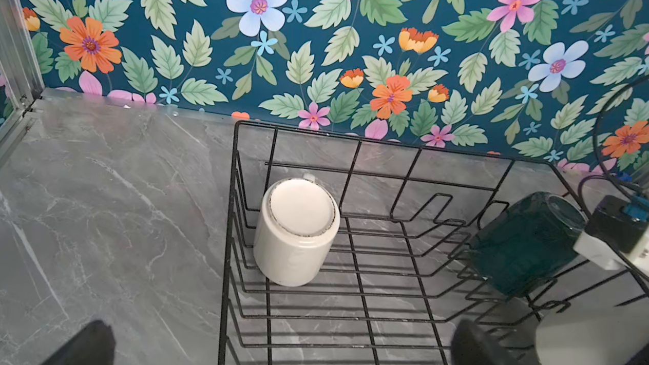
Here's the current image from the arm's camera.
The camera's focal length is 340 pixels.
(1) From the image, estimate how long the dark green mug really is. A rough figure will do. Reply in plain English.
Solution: My estimate is 0.13m.
